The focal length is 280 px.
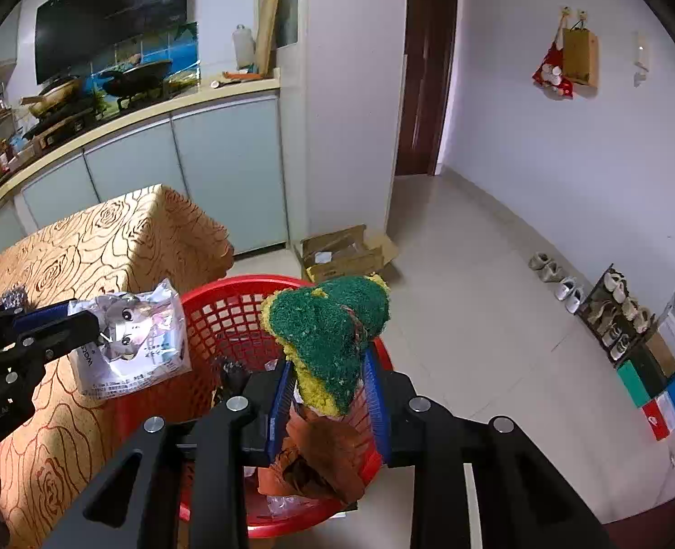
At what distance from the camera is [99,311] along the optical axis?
0.389 feet

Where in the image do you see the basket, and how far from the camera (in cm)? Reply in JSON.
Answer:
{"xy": [223, 287], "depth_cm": 23.2}

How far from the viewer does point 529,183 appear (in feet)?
4.495

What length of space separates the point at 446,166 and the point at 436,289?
4.442 ft

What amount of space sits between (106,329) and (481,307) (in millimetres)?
1241

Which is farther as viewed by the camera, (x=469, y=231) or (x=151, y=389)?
(x=469, y=231)

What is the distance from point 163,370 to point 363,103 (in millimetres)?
818

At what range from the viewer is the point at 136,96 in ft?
2.502

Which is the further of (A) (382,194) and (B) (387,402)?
(A) (382,194)

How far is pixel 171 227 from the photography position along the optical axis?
401mm

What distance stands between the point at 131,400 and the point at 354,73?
32.60 inches

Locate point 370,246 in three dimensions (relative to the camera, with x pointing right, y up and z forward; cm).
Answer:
(11.7, 9.8, 98.7)

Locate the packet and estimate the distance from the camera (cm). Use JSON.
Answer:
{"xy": [138, 344], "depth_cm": 11.7}

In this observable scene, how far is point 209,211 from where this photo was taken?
1.007m

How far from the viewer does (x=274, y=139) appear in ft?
3.041

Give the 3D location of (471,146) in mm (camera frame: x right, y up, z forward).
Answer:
(970, 930, 1715)

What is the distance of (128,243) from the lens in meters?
0.268

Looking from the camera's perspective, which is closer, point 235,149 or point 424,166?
point 235,149

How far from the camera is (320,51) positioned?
21.88 inches
